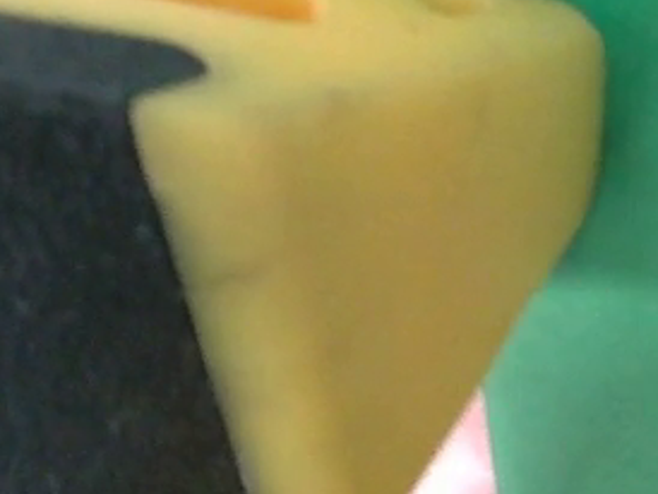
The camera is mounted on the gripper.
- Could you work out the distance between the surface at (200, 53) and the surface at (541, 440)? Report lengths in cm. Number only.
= 5.3
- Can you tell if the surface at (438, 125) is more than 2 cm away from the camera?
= Yes
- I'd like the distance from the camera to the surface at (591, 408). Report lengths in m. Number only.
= 0.077
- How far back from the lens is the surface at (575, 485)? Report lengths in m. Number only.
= 0.079
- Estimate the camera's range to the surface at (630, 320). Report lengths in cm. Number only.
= 7.2
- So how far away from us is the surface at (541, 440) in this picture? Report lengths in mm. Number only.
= 81
